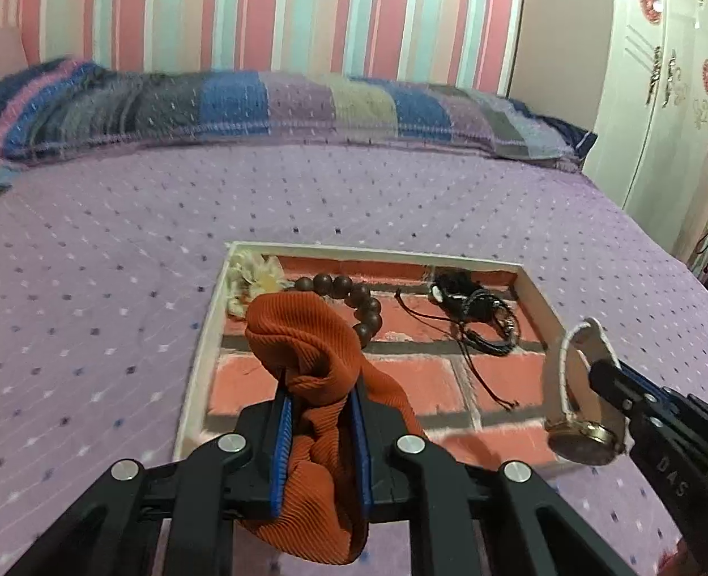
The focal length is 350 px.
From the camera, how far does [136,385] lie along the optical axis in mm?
228

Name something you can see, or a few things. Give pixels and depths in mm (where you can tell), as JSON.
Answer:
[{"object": "purple dotted bedspread", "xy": [65, 299], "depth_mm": 280}, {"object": "orange scrunchie", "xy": [315, 361], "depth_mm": 96}, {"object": "long patchwork pillow", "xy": [235, 106], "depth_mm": 716}, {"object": "white wardrobe", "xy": [672, 72]}, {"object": "shallow tray", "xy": [201, 361], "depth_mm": 223}]

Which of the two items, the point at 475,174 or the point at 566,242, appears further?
the point at 475,174

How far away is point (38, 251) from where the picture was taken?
0.33m

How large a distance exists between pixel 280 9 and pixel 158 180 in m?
1.05

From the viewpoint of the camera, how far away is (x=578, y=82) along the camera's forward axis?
1.00 meters

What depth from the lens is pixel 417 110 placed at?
2.808 ft

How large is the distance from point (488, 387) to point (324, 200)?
369 millimetres

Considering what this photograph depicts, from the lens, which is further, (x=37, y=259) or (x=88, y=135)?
(x=88, y=135)

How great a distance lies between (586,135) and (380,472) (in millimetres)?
1431

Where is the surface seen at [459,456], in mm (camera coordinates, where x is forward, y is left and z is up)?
(227, -80, -122)

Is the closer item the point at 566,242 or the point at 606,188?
the point at 566,242

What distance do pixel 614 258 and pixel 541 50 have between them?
1218 mm

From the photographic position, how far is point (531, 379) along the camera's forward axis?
0.29 meters

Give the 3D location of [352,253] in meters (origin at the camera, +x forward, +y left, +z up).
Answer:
(0.362, 0.002, 0.035)

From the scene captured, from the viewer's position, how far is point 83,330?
25.6 cm

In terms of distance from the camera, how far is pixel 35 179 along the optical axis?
514mm

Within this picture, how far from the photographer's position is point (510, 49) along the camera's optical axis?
1307mm
